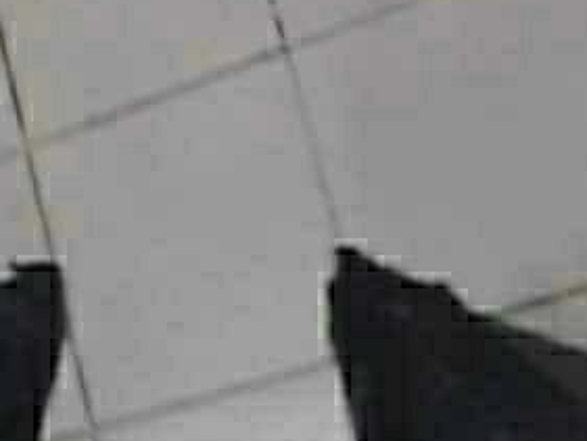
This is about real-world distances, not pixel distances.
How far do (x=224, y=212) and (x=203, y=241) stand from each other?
33 mm

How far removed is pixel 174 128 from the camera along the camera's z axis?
1245 millimetres

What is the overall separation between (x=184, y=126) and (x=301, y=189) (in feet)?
0.43

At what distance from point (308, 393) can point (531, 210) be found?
0.825 ft

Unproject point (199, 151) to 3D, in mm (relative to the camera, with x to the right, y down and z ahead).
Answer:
(-86, -63, 1235)

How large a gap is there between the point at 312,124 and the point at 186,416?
11.29 inches

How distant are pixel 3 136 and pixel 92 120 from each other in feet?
0.33

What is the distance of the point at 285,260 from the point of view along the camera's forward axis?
1.20 metres

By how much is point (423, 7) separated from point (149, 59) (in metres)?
0.26

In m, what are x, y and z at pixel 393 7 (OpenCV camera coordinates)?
(0.087, -0.185, 1.179)

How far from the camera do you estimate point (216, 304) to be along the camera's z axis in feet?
4.00

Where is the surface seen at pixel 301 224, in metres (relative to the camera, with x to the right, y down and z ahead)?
(0.007, 0.004, 1.193)

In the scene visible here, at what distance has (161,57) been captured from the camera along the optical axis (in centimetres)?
125.4

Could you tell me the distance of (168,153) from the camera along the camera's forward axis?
124.6 centimetres

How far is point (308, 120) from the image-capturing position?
1.20 m

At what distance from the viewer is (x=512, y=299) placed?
1.12 meters

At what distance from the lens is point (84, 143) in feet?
4.18

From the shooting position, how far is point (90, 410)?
49.33 inches
